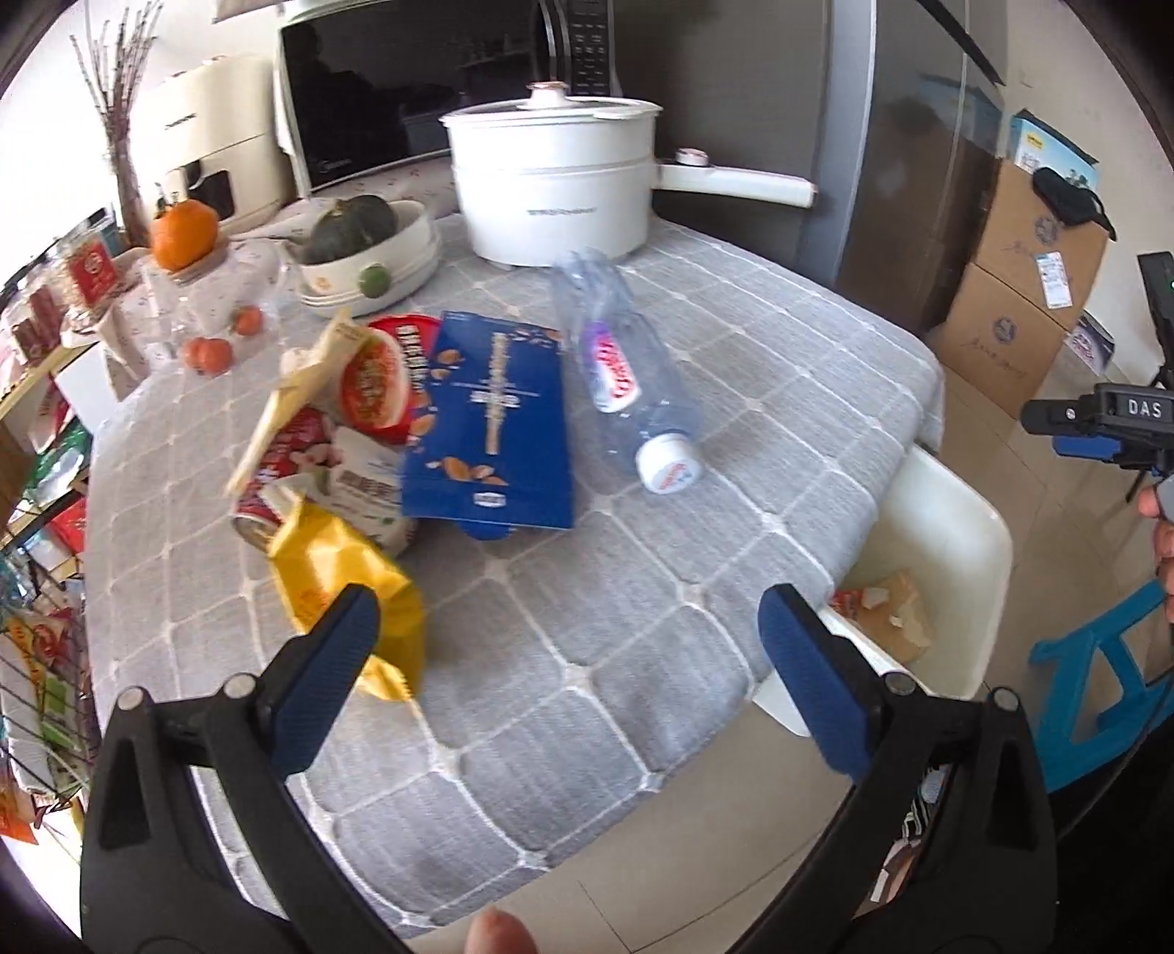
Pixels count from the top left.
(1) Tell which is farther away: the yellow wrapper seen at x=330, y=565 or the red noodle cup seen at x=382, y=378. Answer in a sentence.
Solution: Depth comparison of the yellow wrapper seen at x=330, y=565 and the red noodle cup seen at x=382, y=378: the farther is the red noodle cup.
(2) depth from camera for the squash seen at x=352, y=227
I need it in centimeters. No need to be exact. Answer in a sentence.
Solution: The squash seen at x=352, y=227 has a depth from the camera of 37 centimeters.
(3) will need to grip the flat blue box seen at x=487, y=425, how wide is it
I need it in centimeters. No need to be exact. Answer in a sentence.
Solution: The span of the flat blue box seen at x=487, y=425 from edge to edge is 9 centimeters.
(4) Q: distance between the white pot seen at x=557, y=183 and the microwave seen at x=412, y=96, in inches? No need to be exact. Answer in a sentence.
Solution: The segment joining the white pot seen at x=557, y=183 and the microwave seen at x=412, y=96 has a length of 11 inches.
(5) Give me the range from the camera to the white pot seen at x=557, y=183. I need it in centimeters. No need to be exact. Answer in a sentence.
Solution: The range from the camera to the white pot seen at x=557, y=183 is 36 centimeters.
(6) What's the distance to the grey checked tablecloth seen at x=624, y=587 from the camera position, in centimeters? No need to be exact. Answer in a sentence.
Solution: Looking through the camera, the grey checked tablecloth seen at x=624, y=587 is about 22 centimeters away.
